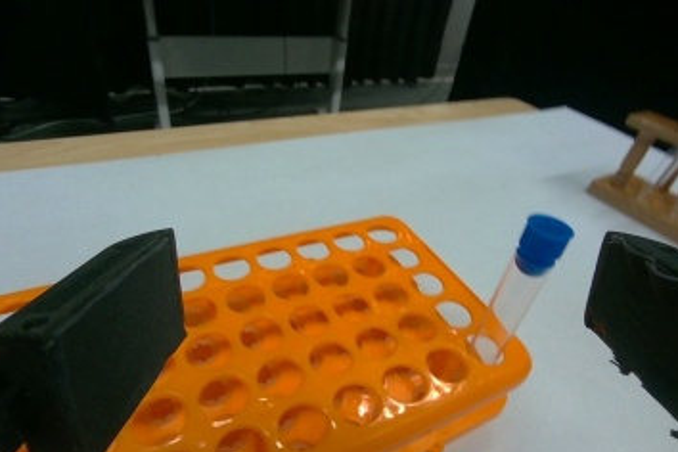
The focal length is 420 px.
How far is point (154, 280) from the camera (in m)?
0.076
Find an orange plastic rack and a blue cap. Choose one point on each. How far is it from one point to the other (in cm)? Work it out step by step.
Orange plastic rack: pixel (326, 368), depth: about 17.5 cm
Blue cap: pixel (546, 236), depth: about 14.5 cm
Offset across the image: about 9.7 cm
Depth offset = 17.5 - 14.5 = 3.0 cm
Distance = sqrt(offset across the image^2 + depth offset^2) = sqrt(9.7^2 + 3.0^2) = 10.2 cm
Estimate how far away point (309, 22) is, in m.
2.024
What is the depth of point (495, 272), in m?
0.310
